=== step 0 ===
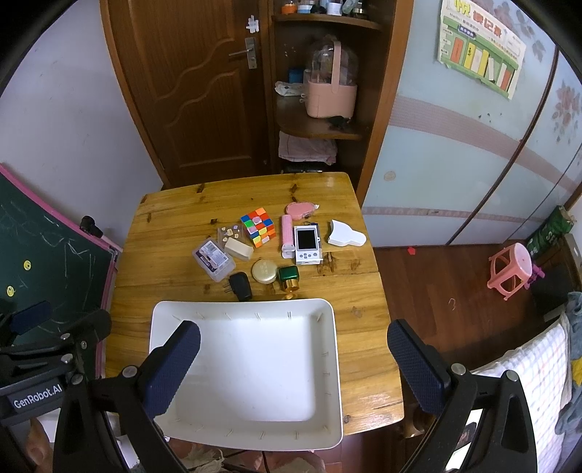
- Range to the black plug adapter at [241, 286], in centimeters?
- approximately 43.2cm
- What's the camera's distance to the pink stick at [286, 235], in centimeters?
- approximately 48.8cm
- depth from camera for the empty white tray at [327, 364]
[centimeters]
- approximately 35.7cm
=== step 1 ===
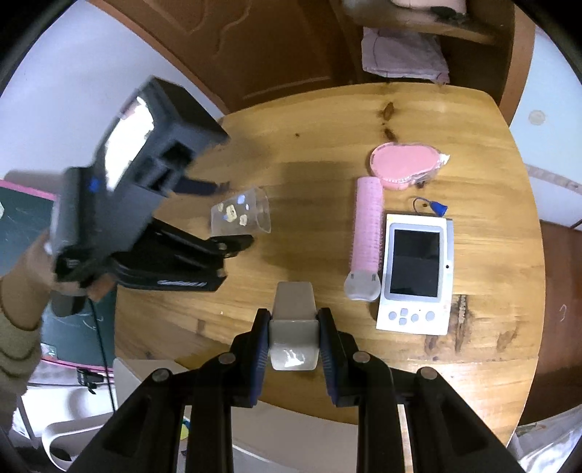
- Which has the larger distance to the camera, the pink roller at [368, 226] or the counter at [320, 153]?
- the counter
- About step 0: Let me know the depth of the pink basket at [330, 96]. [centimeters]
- approximately 62.6cm
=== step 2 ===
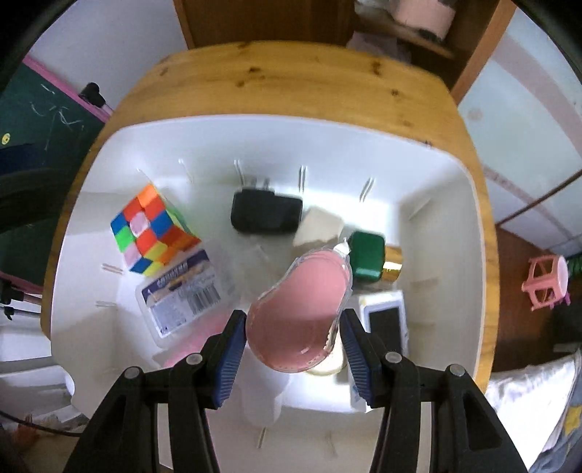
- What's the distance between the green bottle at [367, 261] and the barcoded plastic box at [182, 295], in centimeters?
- approximately 14.4cm
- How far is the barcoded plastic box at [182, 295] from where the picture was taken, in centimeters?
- approximately 15.7cm
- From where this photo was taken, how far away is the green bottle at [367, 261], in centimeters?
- approximately 16.0cm
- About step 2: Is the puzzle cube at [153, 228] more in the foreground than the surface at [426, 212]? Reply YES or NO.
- YES
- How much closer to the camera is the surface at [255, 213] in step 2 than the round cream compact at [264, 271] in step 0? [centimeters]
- 27.3cm
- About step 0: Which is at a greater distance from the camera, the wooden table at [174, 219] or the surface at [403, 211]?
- the surface at [403, 211]
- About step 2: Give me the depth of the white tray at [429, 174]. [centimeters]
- approximately 14.8cm
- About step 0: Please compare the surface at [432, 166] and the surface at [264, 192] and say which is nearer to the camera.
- the surface at [264, 192]
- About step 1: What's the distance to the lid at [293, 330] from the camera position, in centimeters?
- approximately 10.8cm
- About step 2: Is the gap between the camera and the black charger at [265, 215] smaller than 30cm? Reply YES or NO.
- YES
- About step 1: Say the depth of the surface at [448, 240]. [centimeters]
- approximately 14.0cm
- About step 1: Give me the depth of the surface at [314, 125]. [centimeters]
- approximately 24.2cm
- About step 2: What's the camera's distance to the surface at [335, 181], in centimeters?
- approximately 18.6cm
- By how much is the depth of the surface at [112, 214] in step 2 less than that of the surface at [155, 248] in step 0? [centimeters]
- 34.3cm
